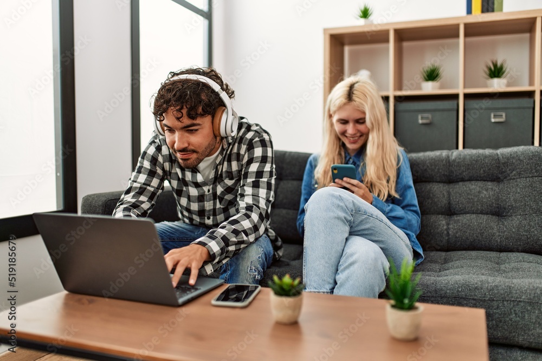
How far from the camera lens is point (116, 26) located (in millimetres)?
2400

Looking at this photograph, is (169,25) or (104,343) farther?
(169,25)

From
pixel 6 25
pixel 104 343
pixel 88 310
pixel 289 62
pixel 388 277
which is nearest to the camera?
pixel 104 343

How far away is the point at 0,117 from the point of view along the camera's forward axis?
183 cm

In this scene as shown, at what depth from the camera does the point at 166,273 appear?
946 millimetres

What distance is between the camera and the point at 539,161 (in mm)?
1854

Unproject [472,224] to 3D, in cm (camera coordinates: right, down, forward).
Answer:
(82, 18, 191)

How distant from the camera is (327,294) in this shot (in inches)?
41.4

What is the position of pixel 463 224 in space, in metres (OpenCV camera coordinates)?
(0.79, 0.18, 1.92)

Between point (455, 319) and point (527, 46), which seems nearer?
point (455, 319)

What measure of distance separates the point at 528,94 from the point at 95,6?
8.10ft

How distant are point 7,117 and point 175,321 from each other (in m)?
1.39

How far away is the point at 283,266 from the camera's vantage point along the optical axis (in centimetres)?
171

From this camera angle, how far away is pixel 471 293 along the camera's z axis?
1408mm

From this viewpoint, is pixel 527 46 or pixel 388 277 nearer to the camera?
pixel 388 277

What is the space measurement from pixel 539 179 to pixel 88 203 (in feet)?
5.67

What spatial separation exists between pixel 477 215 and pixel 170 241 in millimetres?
1235

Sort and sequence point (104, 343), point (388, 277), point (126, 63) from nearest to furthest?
point (104, 343), point (388, 277), point (126, 63)

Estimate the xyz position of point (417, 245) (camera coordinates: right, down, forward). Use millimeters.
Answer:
(539, 239, 1722)

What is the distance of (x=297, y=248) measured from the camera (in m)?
2.04

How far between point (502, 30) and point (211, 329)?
111 inches

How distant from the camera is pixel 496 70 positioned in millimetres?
2795

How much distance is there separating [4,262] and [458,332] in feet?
5.45
